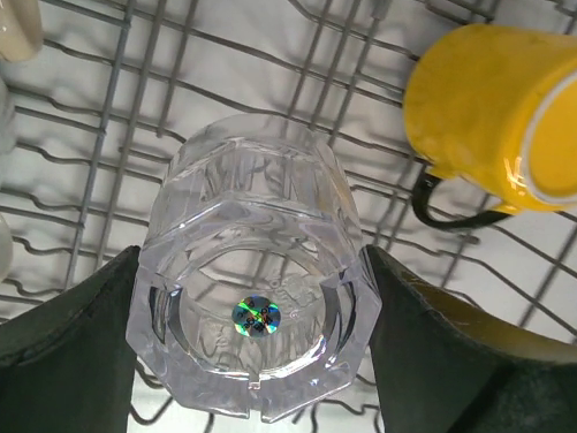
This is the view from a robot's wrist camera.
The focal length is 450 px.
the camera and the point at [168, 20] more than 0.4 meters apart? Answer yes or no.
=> No
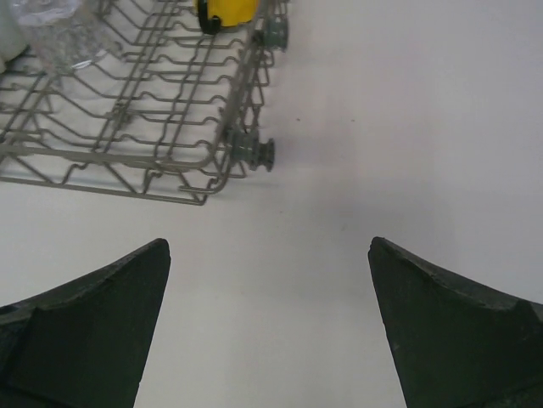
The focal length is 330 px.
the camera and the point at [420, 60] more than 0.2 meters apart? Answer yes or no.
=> Yes
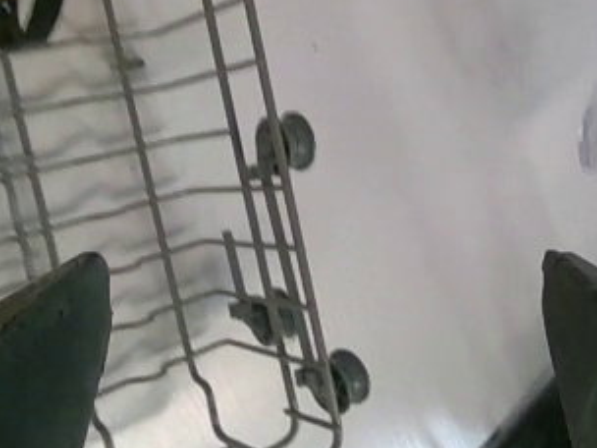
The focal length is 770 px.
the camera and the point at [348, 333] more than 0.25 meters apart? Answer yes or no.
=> Yes
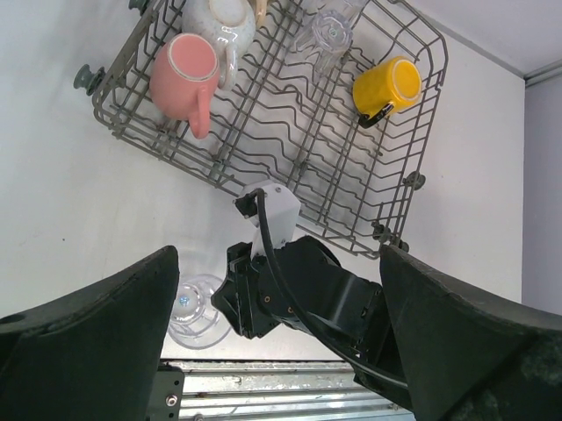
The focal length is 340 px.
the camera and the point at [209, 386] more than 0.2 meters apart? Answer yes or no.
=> Yes
